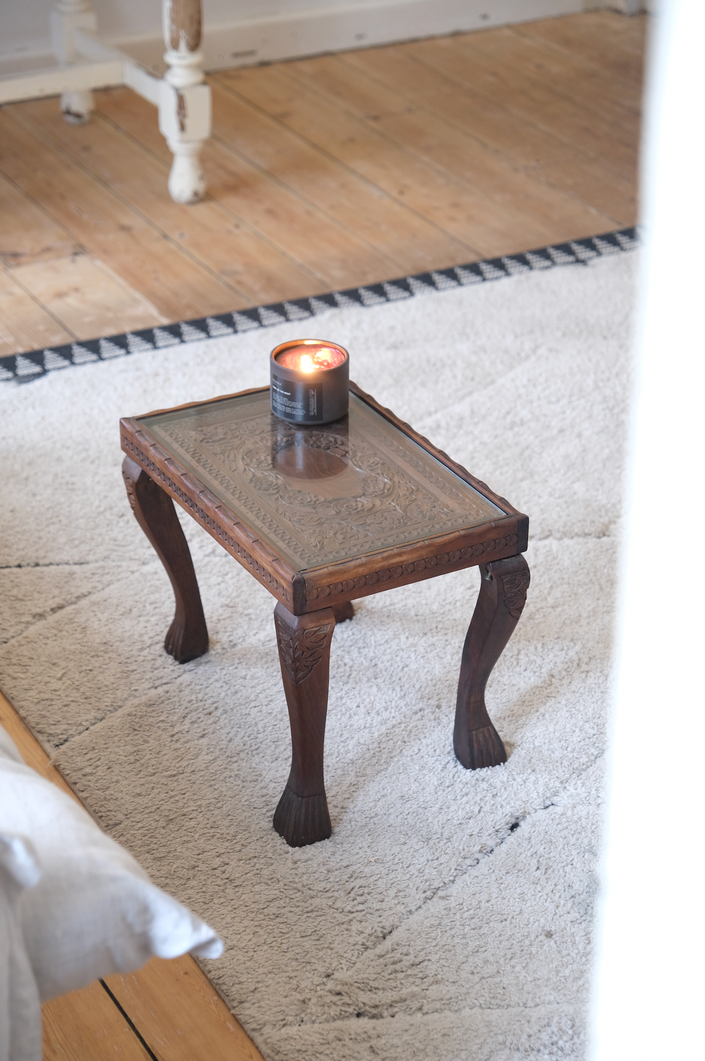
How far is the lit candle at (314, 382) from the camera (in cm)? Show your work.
Edge pixels: (309, 339), (309, 424)
Actual size ≈ 9.8 cm
Size in the image = 424 - 339 = 85 px
Focal length ≈ 2540 px
Distance = focal length × actual size / size in the image = 2540 × 9.8 / 85 = 292.8 cm
